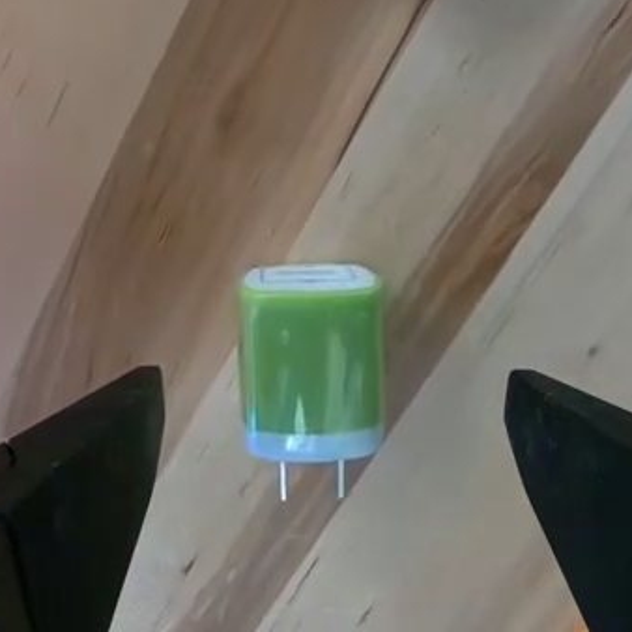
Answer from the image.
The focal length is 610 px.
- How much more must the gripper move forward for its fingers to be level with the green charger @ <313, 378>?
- Looks like 0.6 centimeters.
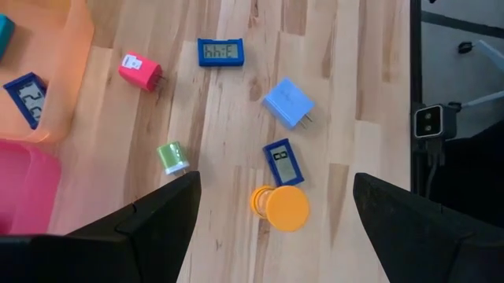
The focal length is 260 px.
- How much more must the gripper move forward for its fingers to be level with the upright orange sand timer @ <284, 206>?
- Looks like 11.6 centimeters.
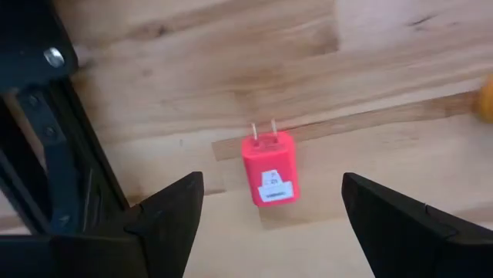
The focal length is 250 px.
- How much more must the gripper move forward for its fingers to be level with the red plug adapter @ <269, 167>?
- Looks like 4.2 centimeters.
